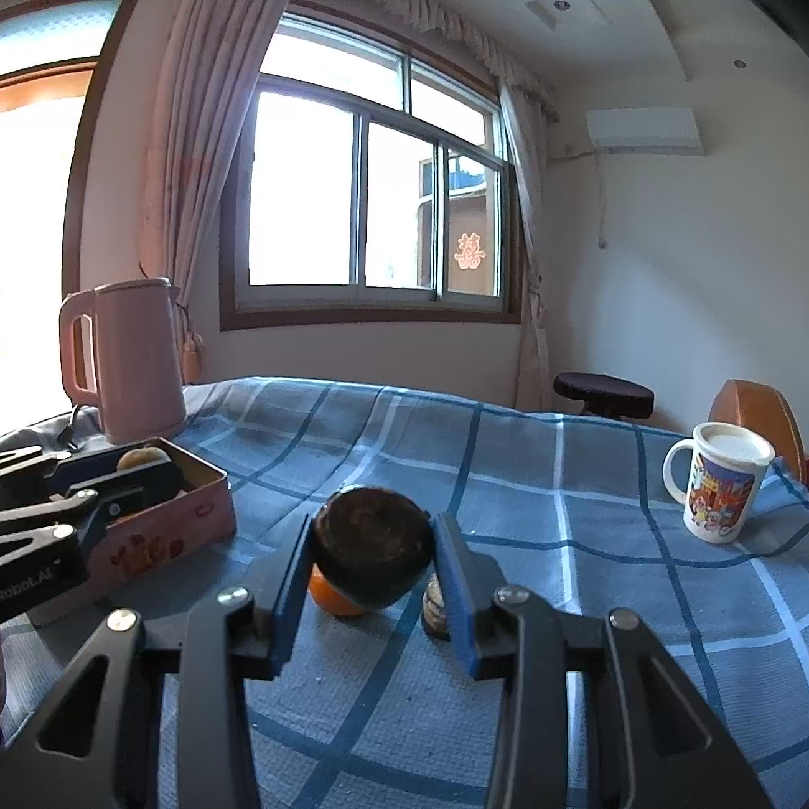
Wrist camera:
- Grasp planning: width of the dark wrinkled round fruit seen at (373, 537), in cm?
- About 3.6 cm.
